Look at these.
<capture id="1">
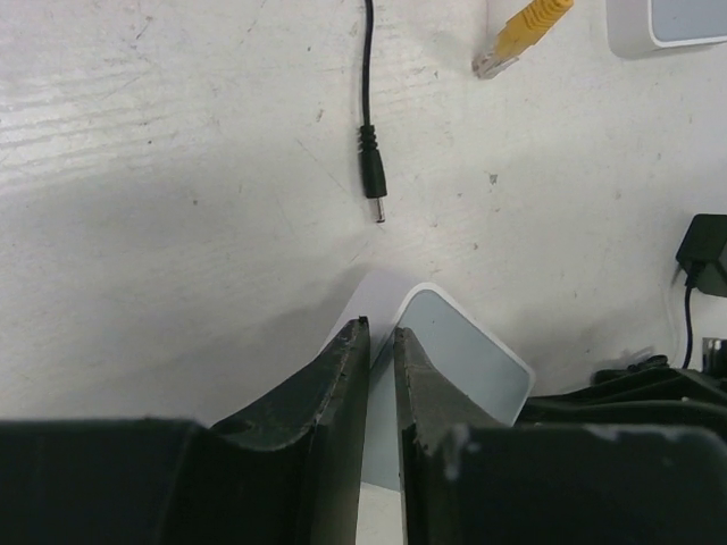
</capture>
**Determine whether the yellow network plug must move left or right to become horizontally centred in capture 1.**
Left

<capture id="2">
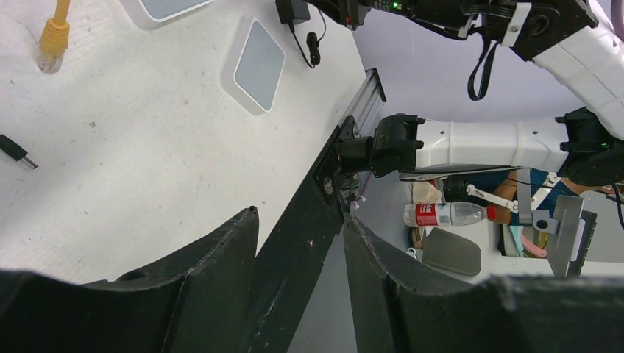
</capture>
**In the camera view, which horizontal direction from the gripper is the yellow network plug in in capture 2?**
Left

